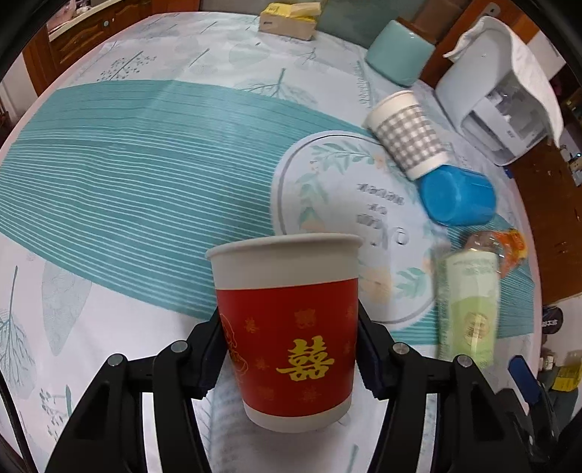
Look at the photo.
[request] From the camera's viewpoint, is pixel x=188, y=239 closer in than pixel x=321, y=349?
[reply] no
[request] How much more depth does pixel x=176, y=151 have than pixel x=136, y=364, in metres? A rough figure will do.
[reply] 0.10 m
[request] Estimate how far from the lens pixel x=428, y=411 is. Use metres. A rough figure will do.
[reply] 0.14 m
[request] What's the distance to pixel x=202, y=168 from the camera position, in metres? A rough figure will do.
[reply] 0.17 m
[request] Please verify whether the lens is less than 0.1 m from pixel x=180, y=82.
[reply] no
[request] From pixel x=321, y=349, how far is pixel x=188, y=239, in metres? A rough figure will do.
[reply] 0.12 m
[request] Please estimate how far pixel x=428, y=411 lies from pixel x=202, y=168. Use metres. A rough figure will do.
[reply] 0.30 m
